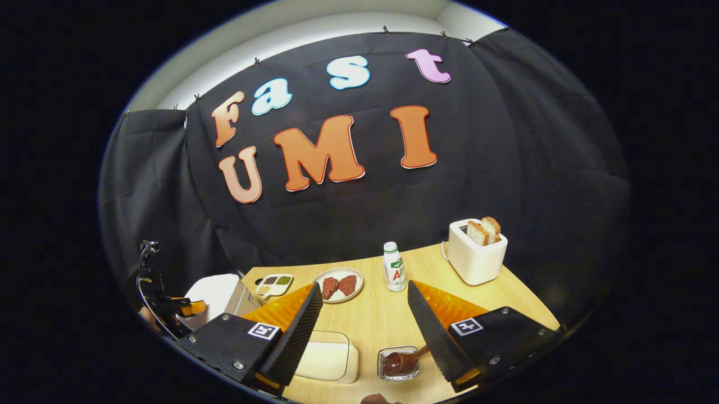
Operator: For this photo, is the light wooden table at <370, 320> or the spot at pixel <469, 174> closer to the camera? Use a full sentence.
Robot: Of the light wooden table at <370, 320> and the spot at pixel <469, 174>, the camera is closer to the light wooden table at <370, 320>.
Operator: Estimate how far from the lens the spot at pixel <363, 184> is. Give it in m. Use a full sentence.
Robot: The spot at pixel <363, 184> has a depth from the camera of 0.774 metres.
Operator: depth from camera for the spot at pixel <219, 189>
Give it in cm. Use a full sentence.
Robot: In this image, the depth of the spot at pixel <219, 189> is roughly 82.4 centimetres.
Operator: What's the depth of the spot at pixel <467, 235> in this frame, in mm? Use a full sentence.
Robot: Measured from the camera, the spot at pixel <467, 235> is 458 millimetres away.
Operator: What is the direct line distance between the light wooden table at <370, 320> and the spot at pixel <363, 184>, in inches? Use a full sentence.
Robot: Measured point to point, the light wooden table at <370, 320> and the spot at pixel <363, 184> are 23.5 inches apart.
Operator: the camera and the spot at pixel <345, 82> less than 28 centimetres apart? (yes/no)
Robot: no
